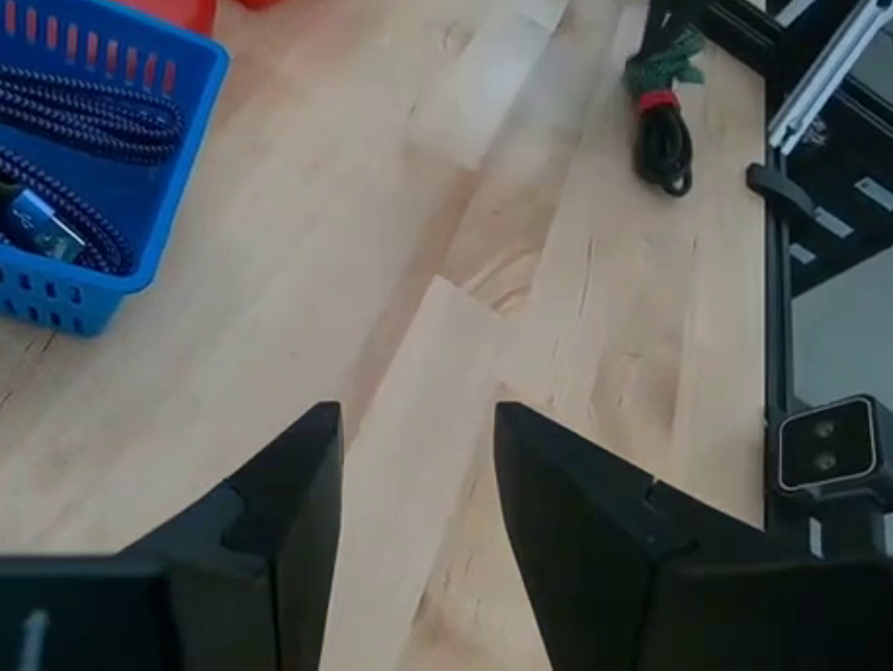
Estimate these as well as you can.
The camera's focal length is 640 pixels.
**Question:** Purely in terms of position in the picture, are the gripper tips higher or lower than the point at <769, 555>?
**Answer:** higher

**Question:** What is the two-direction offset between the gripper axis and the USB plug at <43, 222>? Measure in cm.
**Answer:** left: 10.5 centimetres and up: 2.0 centimetres

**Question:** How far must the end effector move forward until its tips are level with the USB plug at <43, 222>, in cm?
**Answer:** about 8.9 centimetres

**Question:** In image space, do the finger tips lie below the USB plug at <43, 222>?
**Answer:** yes

